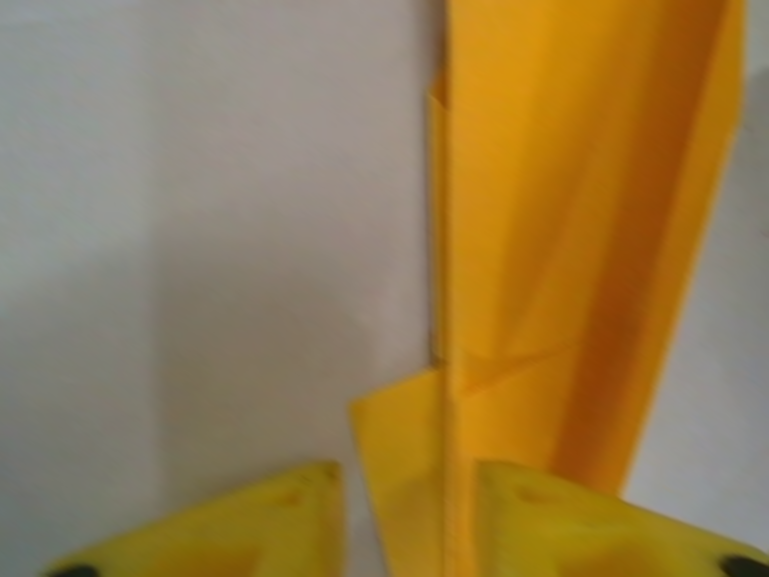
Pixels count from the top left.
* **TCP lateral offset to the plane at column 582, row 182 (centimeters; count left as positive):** -2.8
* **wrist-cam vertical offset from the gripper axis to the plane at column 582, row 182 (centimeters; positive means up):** 3.6
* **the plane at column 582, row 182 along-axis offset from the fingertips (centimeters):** 3.1
